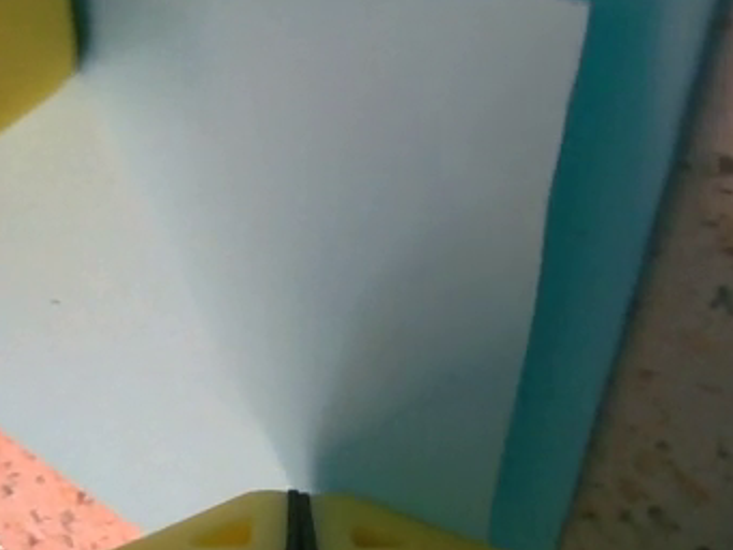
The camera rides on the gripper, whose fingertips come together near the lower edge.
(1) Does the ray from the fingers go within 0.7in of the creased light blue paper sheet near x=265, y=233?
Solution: No.
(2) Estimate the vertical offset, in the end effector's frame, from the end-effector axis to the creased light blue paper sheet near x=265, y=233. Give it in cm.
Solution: Up by 2.8cm.
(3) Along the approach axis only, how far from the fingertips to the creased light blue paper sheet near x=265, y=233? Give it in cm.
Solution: 1.9cm.
